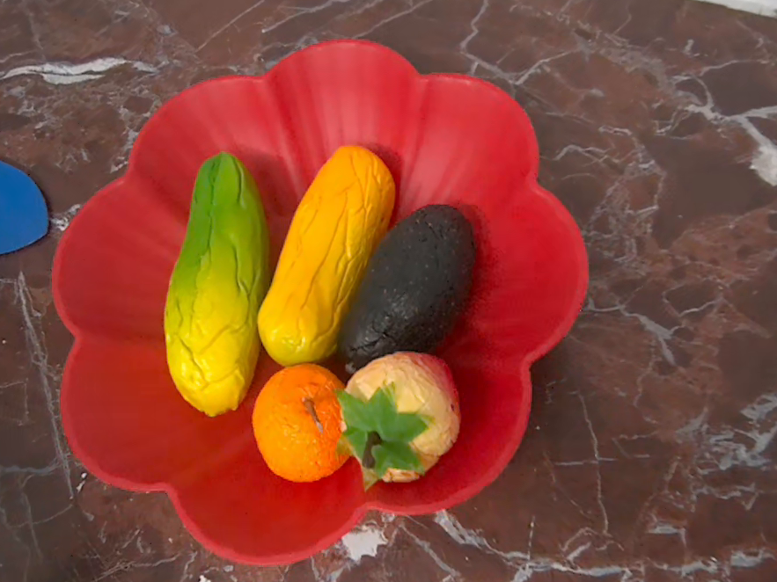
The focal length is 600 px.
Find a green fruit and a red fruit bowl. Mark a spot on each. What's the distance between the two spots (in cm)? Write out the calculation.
Green fruit: pixel (217, 284), depth ≈ 28.5 cm
Red fruit bowl: pixel (452, 137), depth ≈ 31.8 cm
Offset in the image plane ≈ 13.8 cm
Depth offset = 31.8 - 28.5 = 3.3 cm
Total distance = √(offset in the image plane² + depth offset²) = √(13.8² + 3.3²) = 14.2 cm
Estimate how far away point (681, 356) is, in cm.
30.1
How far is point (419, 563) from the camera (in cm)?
28.1
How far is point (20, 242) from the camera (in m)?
0.364
